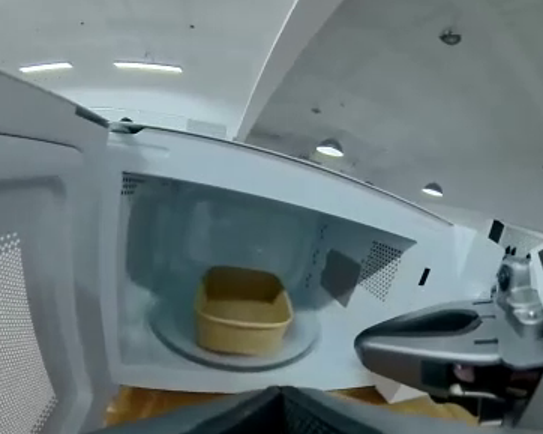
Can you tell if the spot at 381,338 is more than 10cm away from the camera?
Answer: yes
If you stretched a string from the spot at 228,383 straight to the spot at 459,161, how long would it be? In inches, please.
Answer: roughly 261.2in
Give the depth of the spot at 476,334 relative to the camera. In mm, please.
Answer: roughly 91mm
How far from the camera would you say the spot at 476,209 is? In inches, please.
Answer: roughly 184.7in
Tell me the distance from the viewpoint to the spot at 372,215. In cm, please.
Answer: roughly 19.4cm
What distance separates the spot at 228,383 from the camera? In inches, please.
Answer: roughly 7.3in
